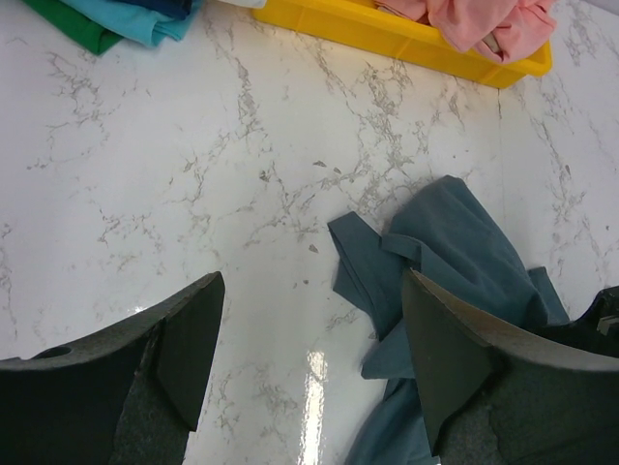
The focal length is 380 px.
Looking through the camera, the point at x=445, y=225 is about 0.39 metres away.
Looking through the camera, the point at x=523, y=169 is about 0.49 metres away.
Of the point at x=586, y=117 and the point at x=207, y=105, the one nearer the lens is the point at x=207, y=105.
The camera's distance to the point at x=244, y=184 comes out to 0.37 metres.
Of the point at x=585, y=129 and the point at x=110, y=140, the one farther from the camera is the point at x=585, y=129.
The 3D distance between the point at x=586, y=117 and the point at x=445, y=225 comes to 0.35 metres.
